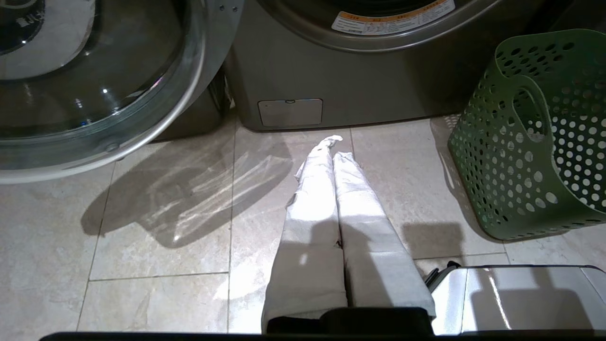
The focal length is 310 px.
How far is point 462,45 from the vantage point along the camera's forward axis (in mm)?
672

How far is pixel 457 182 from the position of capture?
83.0 centimetres

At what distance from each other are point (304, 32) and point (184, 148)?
48.7 centimetres

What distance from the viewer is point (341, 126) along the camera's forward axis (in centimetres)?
89.8

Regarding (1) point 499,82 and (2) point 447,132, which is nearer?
(1) point 499,82

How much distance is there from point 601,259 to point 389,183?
0.532 meters

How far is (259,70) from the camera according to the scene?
0.671m

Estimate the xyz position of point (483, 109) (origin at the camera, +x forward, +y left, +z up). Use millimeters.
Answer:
(670, -399, 141)

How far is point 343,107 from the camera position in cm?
81.0

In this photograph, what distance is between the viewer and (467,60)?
2.351 ft

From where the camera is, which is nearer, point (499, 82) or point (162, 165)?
point (499, 82)

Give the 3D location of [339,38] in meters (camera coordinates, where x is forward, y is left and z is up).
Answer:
(0.623, -0.075, 0.276)

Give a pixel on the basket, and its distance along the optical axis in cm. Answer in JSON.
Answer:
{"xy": [535, 156], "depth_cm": 52.9}

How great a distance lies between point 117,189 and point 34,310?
321mm

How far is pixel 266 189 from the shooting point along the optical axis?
0.825 m

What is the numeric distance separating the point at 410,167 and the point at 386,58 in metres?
0.318

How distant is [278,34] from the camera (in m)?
0.592

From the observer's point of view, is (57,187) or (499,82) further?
(57,187)
